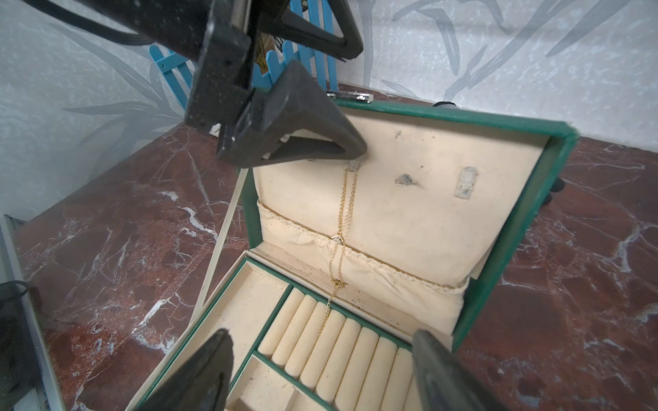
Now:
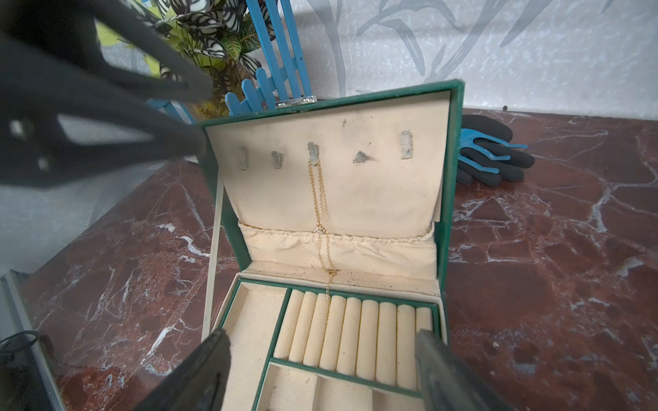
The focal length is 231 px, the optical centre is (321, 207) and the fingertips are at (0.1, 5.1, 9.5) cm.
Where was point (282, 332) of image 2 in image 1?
[272, 327]
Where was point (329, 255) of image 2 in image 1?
[341, 267]
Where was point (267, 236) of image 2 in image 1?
[283, 224]
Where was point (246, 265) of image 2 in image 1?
[256, 244]
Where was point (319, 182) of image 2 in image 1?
[352, 190]
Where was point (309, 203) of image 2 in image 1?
[334, 207]
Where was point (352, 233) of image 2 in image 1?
[372, 254]
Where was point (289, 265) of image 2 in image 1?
[297, 260]
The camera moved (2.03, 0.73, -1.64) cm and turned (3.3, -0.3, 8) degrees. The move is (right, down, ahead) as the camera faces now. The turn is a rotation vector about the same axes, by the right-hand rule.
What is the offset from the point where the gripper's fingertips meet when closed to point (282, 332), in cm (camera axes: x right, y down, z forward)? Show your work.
Match in image 1: (272, 327)
Lens distortion: small
Corrected for the turn = (272, 327) rotated by (-3.3, 0.3, -8) degrees = (290, 350)
Parallax in y = 350 - 332 = 18 px
Pixels from centre = 350 - 207 = 143 px
Depth = (focal length * move down - pixels from centre * move ahead) / parallax = (231 * 0.73 - 143 * (-1.64)) / 18 = (168.63 - (-234.52)) / 18 = 403.15 / 18 = 22.4 cm
Right of the camera: about -3.8 cm
Down from the camera: about 11.3 cm
Offset = (right, down, depth) - fingertips = (-3.8, 11.3, 22.4) - (0.1, 5.1, 9.5) = (-3.9, 6.2, 12.9) cm
Between the fingers? no
